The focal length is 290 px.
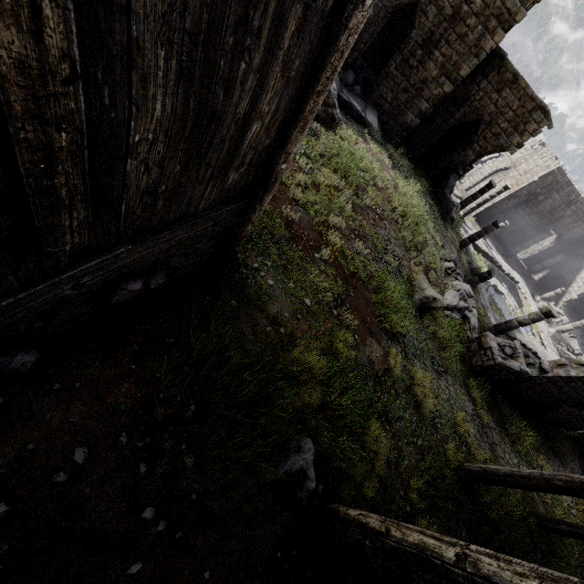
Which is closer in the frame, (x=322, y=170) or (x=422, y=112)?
(x=322, y=170)

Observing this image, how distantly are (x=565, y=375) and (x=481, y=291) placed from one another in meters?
8.70

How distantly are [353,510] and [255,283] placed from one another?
355 centimetres

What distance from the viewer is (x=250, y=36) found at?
4.91ft

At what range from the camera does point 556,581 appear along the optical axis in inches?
92.7

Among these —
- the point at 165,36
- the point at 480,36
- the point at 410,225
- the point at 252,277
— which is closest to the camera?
the point at 165,36

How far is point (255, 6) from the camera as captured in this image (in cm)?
139

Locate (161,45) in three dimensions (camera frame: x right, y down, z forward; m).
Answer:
(-0.53, -1.01, 1.20)

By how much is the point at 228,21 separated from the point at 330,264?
5.15 meters

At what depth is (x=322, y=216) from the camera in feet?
22.9

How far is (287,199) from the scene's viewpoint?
6.67 m

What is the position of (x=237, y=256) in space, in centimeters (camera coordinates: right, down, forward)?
(-85, -55, 455)

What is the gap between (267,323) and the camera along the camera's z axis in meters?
4.42

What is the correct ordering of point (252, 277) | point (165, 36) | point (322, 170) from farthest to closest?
point (322, 170) > point (252, 277) > point (165, 36)

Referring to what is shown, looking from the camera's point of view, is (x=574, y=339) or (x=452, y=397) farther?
(x=574, y=339)

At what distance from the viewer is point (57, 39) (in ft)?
2.85

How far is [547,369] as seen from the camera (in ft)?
38.1

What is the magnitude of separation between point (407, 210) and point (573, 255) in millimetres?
29595

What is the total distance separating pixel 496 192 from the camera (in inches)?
912

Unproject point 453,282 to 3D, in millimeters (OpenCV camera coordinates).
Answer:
(7562, -450, 13711)

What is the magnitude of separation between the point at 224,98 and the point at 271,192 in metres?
1.64

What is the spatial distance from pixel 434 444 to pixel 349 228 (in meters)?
6.08

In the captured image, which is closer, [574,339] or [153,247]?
[153,247]
